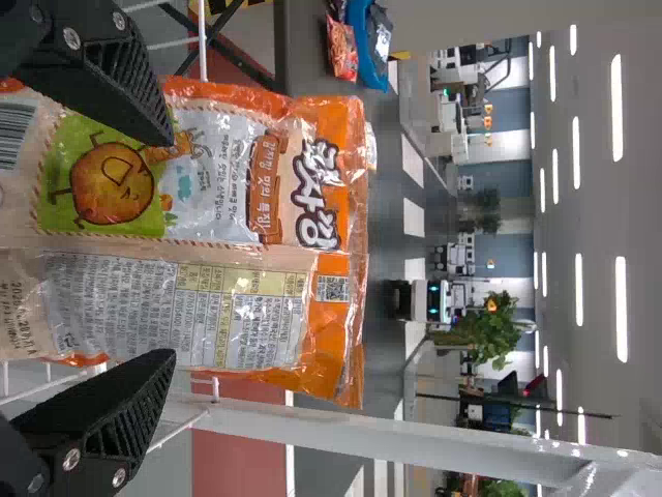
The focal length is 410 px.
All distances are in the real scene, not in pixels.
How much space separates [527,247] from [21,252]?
28.736ft

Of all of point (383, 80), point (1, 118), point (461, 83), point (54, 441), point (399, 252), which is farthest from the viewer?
point (461, 83)

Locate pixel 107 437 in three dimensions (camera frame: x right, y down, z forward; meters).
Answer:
(-0.066, 0.055, 0.117)

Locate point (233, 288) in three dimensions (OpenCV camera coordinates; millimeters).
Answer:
(-46, 19, 185)

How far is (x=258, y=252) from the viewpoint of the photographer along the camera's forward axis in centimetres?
18.9

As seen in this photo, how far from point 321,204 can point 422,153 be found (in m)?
7.015

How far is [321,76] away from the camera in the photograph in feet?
3.700

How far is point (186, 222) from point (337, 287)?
3.05 inches

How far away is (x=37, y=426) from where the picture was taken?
4.13 inches

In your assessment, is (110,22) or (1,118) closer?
(110,22)

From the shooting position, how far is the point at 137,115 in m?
0.132

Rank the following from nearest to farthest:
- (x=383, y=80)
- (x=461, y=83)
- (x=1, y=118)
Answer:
(x=1, y=118) → (x=383, y=80) → (x=461, y=83)

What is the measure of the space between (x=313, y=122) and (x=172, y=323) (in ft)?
0.401

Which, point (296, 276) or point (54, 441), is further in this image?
point (296, 276)

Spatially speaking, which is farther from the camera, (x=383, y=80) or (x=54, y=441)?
(x=383, y=80)

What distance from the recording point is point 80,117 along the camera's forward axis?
0.178 m

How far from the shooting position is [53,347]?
0.592 ft

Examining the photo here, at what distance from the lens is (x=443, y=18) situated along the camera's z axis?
176.5 centimetres

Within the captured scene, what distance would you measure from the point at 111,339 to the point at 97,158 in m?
0.080

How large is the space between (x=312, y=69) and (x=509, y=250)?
7.892m

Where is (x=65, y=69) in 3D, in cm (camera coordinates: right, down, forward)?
(-7.0, -4.6, 10.4)

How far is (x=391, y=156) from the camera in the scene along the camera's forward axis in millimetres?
5164

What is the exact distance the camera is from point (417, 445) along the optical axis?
19.6 centimetres
